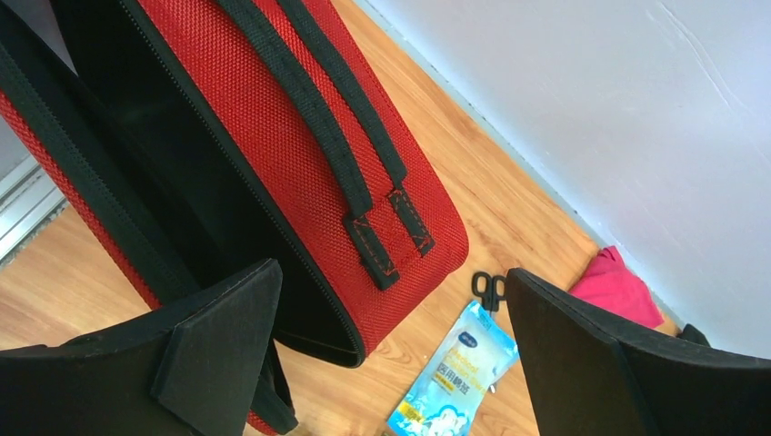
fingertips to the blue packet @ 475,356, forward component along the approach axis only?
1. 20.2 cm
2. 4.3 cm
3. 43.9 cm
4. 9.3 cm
4
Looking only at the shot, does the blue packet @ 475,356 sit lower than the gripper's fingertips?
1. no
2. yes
2
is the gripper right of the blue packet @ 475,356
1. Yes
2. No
2
